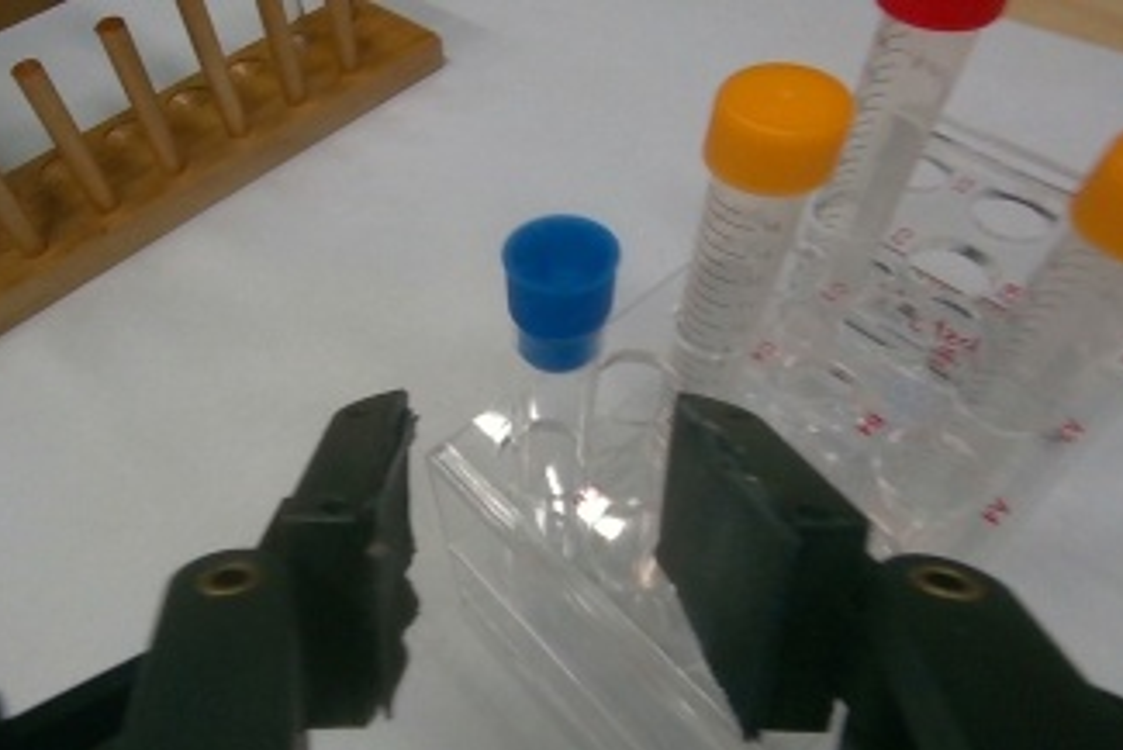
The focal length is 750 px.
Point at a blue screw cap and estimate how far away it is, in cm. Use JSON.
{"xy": [561, 250], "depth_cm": 10.5}
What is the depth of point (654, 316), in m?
0.159
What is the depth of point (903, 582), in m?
0.068
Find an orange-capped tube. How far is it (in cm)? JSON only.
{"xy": [786, 105], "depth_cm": 11.2}
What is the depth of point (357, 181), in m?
0.305
